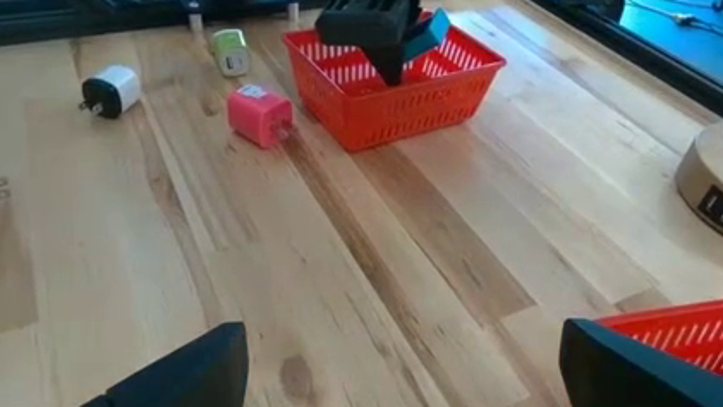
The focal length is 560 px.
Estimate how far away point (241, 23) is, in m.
0.591
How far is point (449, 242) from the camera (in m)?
0.374
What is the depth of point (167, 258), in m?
0.343
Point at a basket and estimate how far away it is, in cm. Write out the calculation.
Pixel: (373, 114)
Edges: (299, 91), (488, 86)
Span in pixels = √((488 - 299)² + (91 - 86)²) = 189 px
Real span ≈ 15.4 cm
Distance from the camera = focal length × real span / span in pixels = 560 × 15.4 / 189 = 45.6 cm
